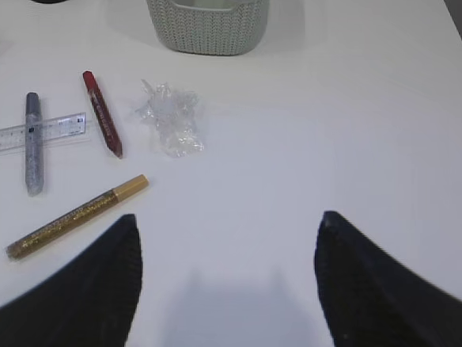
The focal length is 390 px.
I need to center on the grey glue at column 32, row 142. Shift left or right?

left

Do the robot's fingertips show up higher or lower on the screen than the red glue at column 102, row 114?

lower

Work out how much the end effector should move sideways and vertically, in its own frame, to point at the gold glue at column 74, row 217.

left by 13.3 centimeters and down by 13.2 centimeters

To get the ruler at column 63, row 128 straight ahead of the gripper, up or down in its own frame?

down

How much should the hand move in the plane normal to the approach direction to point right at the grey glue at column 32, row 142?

left by 19.1 centimeters and down by 8.9 centimeters

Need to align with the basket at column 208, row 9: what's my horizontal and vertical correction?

left by 1.4 centimeters and up by 2.7 centimeters

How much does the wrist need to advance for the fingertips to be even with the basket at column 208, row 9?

approx. 36.1 centimeters

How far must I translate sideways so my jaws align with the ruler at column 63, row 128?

left by 16.2 centimeters

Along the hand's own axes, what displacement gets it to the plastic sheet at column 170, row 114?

left by 5.9 centimeters, down by 8.1 centimeters and forward by 31.6 centimeters

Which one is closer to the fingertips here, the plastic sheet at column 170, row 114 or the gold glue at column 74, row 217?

the gold glue

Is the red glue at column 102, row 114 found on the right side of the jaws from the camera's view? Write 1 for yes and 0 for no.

0

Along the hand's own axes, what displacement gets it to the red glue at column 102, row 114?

left by 12.9 centimeters, down by 7.3 centimeters and forward by 29.8 centimeters

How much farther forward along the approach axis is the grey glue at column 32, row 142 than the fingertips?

approx. 26.2 centimeters

